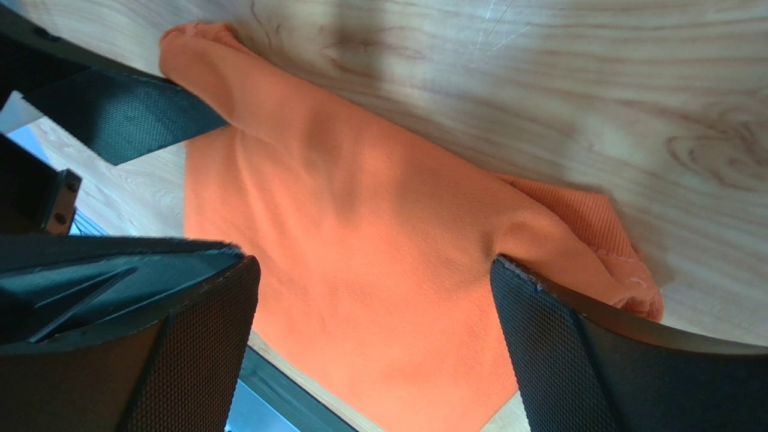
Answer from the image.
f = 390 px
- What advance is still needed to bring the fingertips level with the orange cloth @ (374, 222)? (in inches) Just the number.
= 0.8
